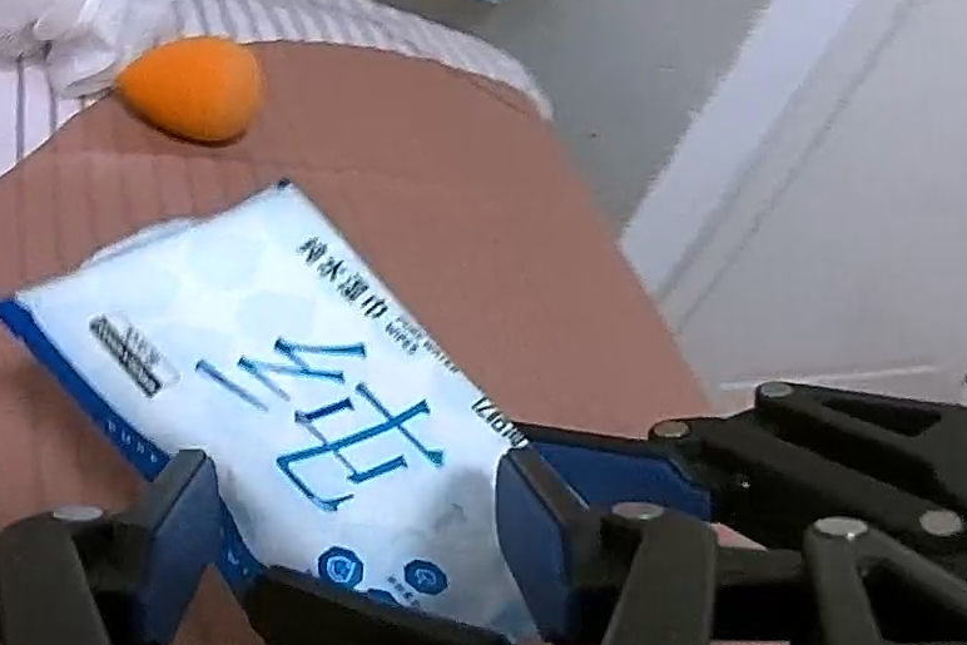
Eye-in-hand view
Is the orange egg-shaped sponge narrow enough for gripper fingers that max out at 29 mm?
[A] No
[B] Yes
[A] No

Keeping the camera still, which direction would the orange egg-shaped sponge have to move to be centred left-to-right in the image? Select left or right.
[A] left
[B] right
[B] right

